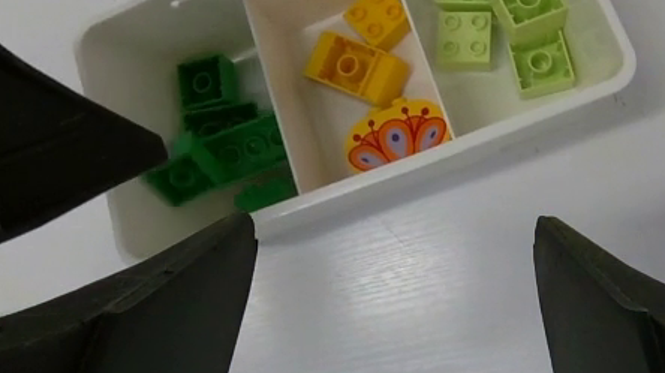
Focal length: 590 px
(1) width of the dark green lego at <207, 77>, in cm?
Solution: About 3.7 centimeters.
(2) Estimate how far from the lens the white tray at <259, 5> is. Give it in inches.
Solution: About 13.8 inches.
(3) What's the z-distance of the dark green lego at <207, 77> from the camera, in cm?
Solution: About 38.3 centimeters.
